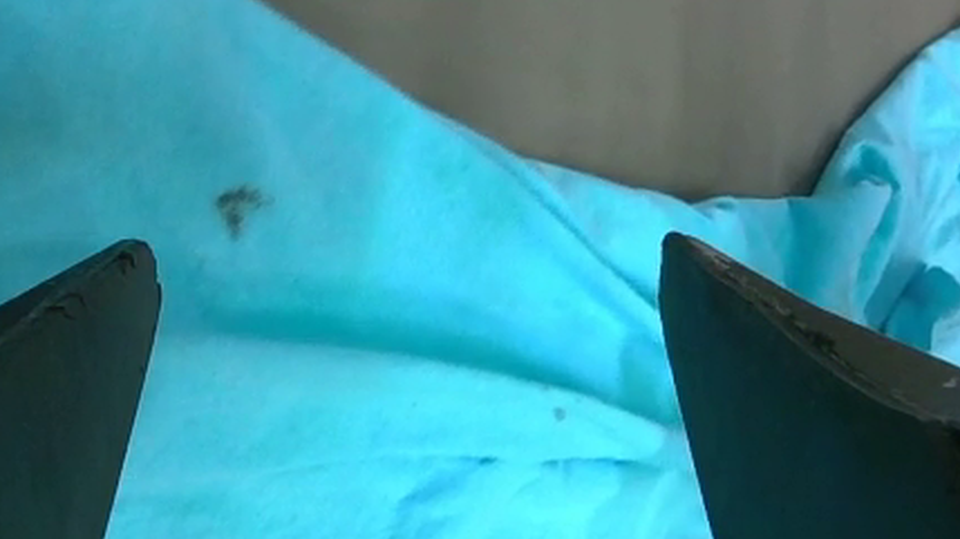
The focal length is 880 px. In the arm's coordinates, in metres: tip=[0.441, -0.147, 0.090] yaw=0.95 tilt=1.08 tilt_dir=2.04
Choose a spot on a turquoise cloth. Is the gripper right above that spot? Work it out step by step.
Turquoise cloth: at (410, 464)
Spot straight below the gripper: (239, 238)
Gap right in the image ≈ 0.056 m
Gap up in the image ≈ -0.062 m
Image right, in the arm's axes = (cos(yaw), sin(yaw)) = (cos(0.95), sin(0.95)) = (0.582, 0.813)
Image up, in the arm's axes = (-sin(yaw), cos(yaw)) = (-0.813, 0.582)
Move = gap right × image right + gap up × image up = 0.056 × (0.582, 0.813) + (-0.062) × (-0.813, 0.582) = (0.083, 0.009) m
Goal = tip + move = (0.441, -0.147) + (0.083, 0.009) = (0.524, -0.138) m
Length of the move = √(0.083² + 0.009²) = 0.083 m
Lined up (within 0.02 m)? 0.083 ≥ 0.02, so no
